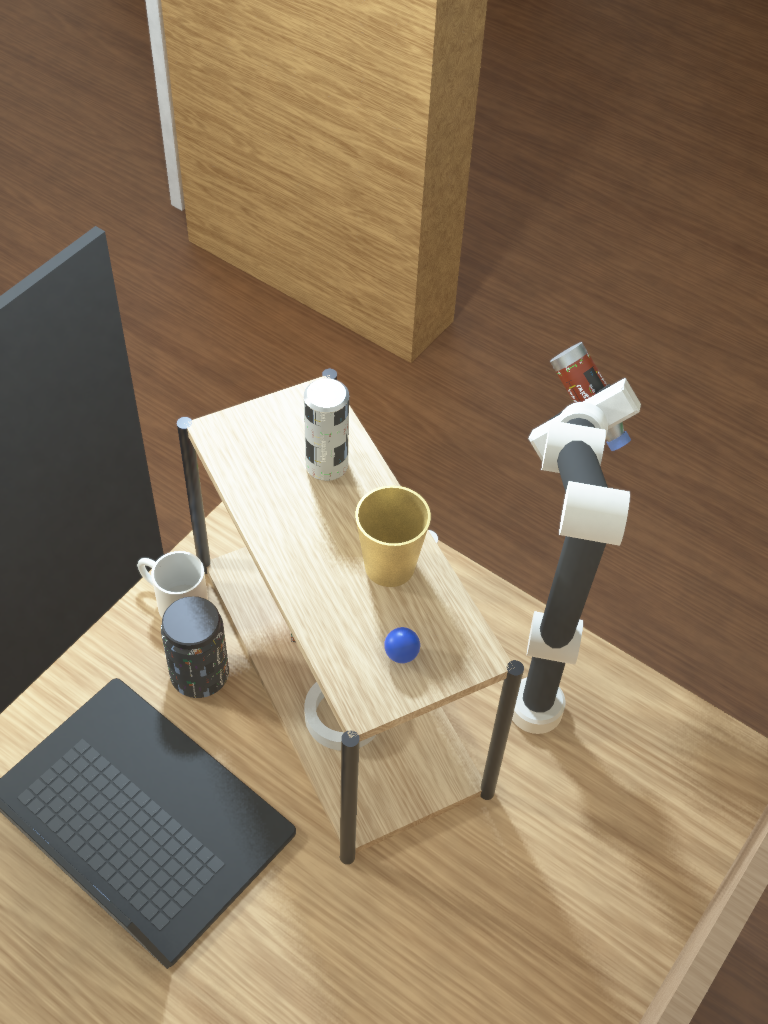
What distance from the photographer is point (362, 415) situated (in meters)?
2.892

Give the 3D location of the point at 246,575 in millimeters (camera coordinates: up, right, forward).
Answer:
(-92, -200, 1849)

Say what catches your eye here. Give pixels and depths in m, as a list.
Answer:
- can (326, 429): 1.483 m
- laptop (143, 819): 1.622 m

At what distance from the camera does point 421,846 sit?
1626 millimetres

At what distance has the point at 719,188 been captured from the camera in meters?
3.424

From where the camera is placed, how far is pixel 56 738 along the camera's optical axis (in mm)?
1688

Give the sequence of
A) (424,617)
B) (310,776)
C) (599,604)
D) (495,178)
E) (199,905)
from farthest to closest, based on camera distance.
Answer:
(495,178) > (599,604) > (310,776) > (199,905) > (424,617)

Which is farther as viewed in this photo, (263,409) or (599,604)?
(599,604)

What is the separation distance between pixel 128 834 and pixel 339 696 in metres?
0.411

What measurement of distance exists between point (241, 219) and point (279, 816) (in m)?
1.781

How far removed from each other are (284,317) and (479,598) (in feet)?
4.614

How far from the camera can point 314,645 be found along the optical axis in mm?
1422

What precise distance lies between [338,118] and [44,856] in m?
1.627

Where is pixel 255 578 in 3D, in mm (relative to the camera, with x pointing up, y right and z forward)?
(-96, -186, 1846)

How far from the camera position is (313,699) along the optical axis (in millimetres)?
1703

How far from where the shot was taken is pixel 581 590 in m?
1.414

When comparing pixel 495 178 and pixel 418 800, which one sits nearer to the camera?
pixel 418 800

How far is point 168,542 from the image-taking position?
2661 mm
